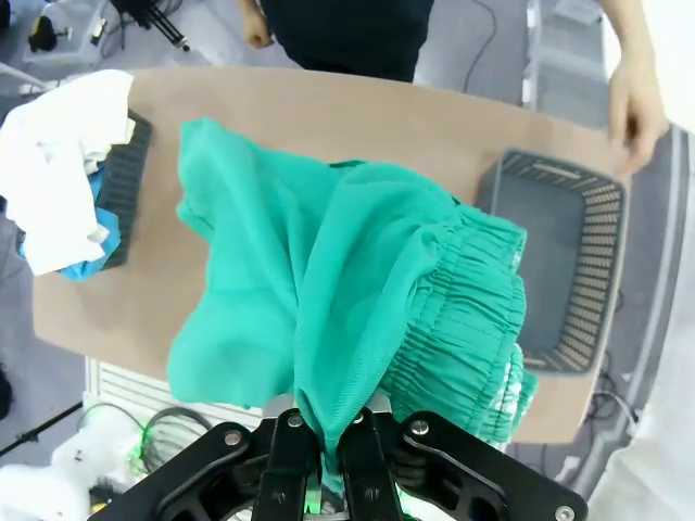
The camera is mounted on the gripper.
[request] At what distance from the camera does pixel (593, 62) appear? I need it in feet. Number only.
[reply] 4.5
[request] How much more depth does pixel (605, 99) have than pixel (368, 21)? I need it in feet. Number only.
[reply] 2.7
[request] Kindly provide the distance between pixel (605, 99) and pixel (98, 23). I need it in feet. Number only.
[reply] 8.0
